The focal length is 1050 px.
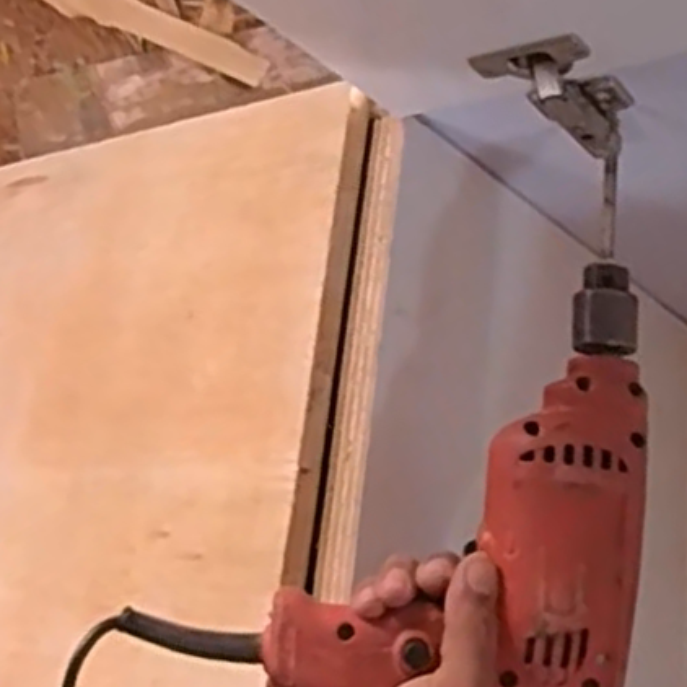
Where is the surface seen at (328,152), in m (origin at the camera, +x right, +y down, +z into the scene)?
(-0.009, -0.111, 0.601)

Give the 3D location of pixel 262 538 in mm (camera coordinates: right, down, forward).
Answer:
(-41, 100, 553)

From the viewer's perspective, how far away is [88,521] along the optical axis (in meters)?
0.638

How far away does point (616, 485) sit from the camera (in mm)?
488

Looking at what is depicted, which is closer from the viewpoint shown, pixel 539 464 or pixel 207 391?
pixel 539 464

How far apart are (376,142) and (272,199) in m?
0.071

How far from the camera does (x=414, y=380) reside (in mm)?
588

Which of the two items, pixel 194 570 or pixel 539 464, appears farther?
pixel 194 570

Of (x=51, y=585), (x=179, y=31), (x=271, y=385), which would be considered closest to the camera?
(x=271, y=385)

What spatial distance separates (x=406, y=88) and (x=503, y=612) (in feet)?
0.899

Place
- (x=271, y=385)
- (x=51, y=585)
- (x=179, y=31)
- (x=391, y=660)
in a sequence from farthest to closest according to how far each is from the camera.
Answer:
(x=179, y=31), (x=51, y=585), (x=271, y=385), (x=391, y=660)

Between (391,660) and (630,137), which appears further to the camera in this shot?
(630,137)

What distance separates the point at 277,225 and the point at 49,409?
206mm

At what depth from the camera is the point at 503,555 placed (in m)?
0.488

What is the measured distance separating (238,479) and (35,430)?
18.8 cm

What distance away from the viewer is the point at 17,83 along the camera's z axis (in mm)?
1581

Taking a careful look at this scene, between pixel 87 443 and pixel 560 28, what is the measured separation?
0.379 meters

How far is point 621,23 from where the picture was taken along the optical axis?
0.472 metres

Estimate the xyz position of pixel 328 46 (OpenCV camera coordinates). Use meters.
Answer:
(-0.008, -0.151, 0.525)

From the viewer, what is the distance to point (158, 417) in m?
0.626

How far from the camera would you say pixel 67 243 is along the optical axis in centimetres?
73.9

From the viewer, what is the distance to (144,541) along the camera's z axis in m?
0.605

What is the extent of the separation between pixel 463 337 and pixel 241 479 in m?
0.152
